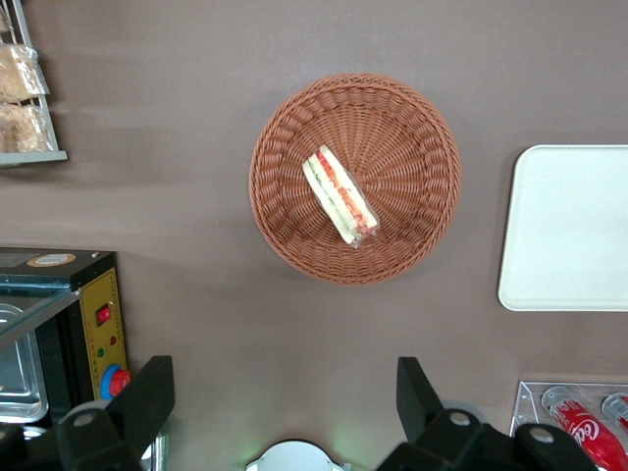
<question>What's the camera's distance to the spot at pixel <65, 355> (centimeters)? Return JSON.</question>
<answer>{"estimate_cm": 52.7}</answer>
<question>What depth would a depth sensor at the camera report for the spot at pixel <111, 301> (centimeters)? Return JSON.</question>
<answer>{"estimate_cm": 61.1}</answer>
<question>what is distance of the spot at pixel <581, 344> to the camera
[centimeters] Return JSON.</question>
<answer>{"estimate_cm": 64.5}</answer>
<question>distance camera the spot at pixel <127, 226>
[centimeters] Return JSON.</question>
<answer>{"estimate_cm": 61.2}</answer>
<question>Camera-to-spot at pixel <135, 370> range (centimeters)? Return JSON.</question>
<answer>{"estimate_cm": 68.4}</answer>
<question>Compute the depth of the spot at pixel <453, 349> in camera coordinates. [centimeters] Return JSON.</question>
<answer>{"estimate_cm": 65.4}</answer>
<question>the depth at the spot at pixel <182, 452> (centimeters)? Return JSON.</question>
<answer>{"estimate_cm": 73.1}</answer>
